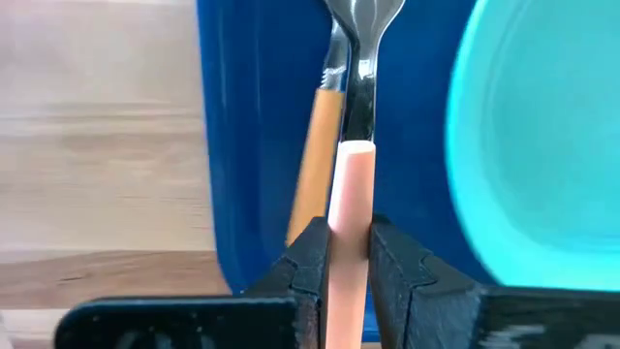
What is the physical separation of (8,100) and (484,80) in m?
0.237

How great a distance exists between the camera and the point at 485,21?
0.420ft

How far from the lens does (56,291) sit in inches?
7.72

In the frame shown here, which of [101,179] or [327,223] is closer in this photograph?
[327,223]

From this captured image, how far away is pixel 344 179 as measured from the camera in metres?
0.094

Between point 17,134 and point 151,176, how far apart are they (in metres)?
0.069

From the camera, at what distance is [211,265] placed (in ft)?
0.638

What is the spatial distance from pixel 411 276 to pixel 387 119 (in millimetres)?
115

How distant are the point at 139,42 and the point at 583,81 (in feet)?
0.734

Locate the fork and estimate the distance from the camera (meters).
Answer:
(315, 166), 0.165 meters

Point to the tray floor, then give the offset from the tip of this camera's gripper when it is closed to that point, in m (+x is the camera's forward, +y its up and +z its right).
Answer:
[262, 145], offset (0.058, 0.034, -0.039)

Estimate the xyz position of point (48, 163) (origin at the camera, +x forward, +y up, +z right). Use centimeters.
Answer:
(16.9, 0.7, -14.5)

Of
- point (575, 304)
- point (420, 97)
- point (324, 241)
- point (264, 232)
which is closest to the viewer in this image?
point (575, 304)

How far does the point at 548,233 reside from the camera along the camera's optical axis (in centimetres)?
18.5

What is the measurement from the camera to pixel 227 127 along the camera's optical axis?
14.9 cm

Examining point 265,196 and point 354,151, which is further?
point 265,196

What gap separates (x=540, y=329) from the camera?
3.5 cm

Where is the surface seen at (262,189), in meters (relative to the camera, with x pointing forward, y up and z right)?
(0.176, -0.008, -0.030)

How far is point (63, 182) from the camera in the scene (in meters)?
0.173
